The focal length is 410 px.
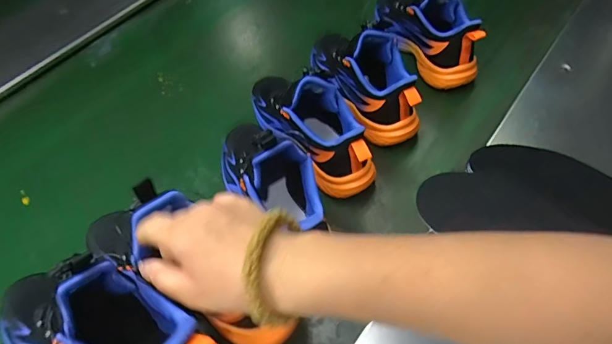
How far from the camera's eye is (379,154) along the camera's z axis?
0.645 metres

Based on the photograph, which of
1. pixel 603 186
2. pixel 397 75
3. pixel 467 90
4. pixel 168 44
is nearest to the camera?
pixel 603 186

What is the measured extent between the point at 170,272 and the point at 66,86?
2.355 ft

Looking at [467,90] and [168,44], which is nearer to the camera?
[467,90]

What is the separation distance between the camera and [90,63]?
864mm

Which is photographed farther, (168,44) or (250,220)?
(168,44)

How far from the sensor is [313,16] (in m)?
0.895

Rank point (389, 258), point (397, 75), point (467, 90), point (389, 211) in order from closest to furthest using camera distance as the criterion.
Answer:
point (389, 258)
point (389, 211)
point (397, 75)
point (467, 90)

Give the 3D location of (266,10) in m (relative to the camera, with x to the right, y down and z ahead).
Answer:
(-0.091, -0.368, 0.944)

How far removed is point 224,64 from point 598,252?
2.417 feet

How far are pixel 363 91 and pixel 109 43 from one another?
62.2 centimetres

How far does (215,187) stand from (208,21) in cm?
48.3

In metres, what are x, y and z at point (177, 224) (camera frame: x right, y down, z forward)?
(-0.079, 0.032, 0.257)

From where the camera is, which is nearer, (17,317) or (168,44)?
(17,317)

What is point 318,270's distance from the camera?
0.748ft

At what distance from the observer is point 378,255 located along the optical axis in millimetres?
224

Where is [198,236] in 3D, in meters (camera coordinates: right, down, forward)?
(-0.064, 0.038, 0.247)

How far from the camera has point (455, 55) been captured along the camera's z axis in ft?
2.101

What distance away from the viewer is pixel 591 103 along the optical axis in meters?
0.722

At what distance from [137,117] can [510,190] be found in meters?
0.624

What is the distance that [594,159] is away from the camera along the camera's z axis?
0.790m

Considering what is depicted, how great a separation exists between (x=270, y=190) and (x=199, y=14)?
57.8 centimetres

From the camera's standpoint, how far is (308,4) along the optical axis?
925 mm
